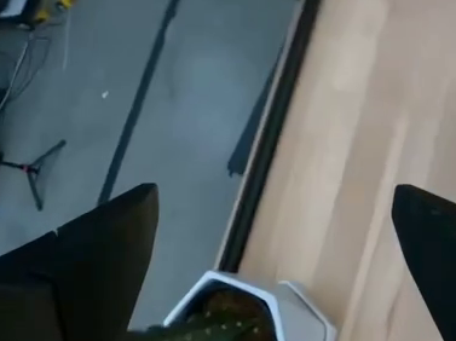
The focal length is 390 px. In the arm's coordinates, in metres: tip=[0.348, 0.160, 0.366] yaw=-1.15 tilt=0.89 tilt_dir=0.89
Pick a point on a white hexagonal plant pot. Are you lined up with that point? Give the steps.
White hexagonal plant pot: at (305, 330)
Spot straight below the gripper: (418, 277)
Error right in the picture ≈ -0.101 m
Error up in the picture ≈ -0.049 m
Picture right, in the arm's axes = (cos(yaw), sin(yaw)) = (cos(-1.15), sin(-1.15)) = (0.408, -0.913)
Picture up, in the arm's axes = (-sin(yaw), cos(yaw)) = (0.913, 0.408)
Move = error right · picture right + error up · picture up = -0.101 · (0.408, -0.913) + (-0.049) · (0.913, 0.408) = (-0.086, 0.072) m
New position = tip + move = (0.348, 0.160) + (-0.086, 0.072) = (0.262, 0.232) m
Length of the move = √((-0.086)² + 0.072²) = 0.112 m
Lined up (within 0.02 m)? 0.112 ≥ 0.02, so no
